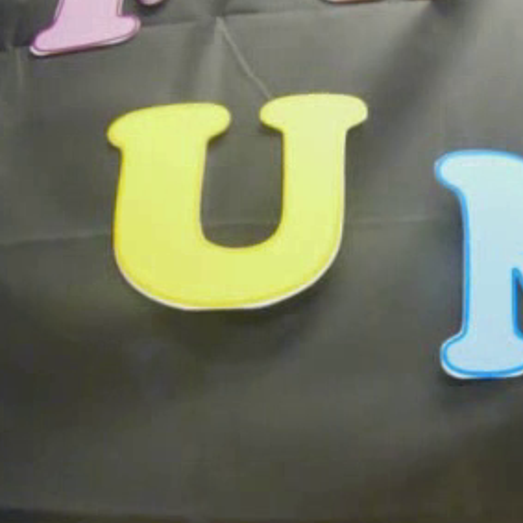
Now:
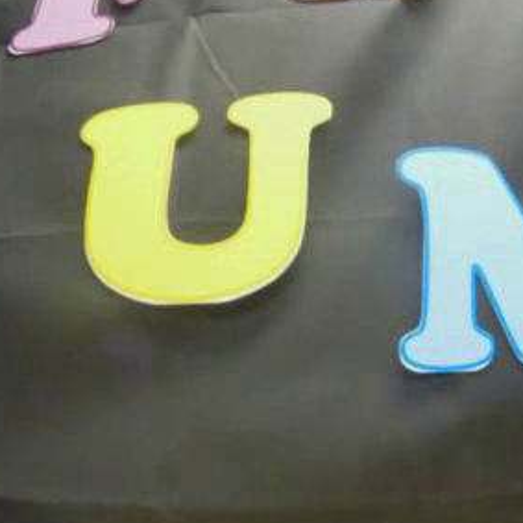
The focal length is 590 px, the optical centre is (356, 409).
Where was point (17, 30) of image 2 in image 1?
[39, 30]
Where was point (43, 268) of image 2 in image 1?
[71, 273]
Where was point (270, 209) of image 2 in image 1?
[306, 212]
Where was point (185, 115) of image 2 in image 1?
[216, 116]
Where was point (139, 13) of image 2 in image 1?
[164, 14]
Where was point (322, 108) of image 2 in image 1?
[356, 109]
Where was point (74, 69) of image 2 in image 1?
[100, 69]
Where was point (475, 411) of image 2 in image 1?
[517, 416]
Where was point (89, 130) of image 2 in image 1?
[117, 131]
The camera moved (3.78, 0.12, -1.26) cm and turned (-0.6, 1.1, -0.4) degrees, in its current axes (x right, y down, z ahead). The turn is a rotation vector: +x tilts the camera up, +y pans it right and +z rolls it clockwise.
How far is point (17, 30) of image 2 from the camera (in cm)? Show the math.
In image 1: (39, 30)
Lens distortion: too large to triangulate
Depth by eye ≈ 70.9 cm
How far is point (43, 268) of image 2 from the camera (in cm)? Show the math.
In image 1: (71, 273)
Lens distortion: too large to triangulate
Depth by eye ≈ 74.4 cm
